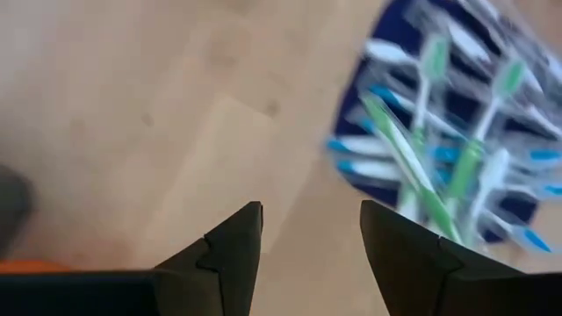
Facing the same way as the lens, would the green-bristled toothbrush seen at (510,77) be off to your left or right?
right
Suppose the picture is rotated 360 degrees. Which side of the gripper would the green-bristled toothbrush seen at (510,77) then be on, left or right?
right
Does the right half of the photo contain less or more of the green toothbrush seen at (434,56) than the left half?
more
